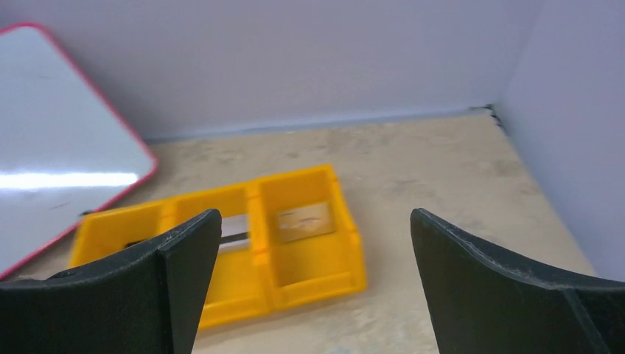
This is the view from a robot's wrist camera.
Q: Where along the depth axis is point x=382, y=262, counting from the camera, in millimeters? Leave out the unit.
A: 451
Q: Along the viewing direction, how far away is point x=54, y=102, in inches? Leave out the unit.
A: 19.7
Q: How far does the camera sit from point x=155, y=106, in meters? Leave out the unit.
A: 0.632
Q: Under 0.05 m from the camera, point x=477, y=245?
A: No.
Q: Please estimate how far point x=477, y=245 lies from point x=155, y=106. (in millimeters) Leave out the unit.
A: 673
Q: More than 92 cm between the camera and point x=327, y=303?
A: No.
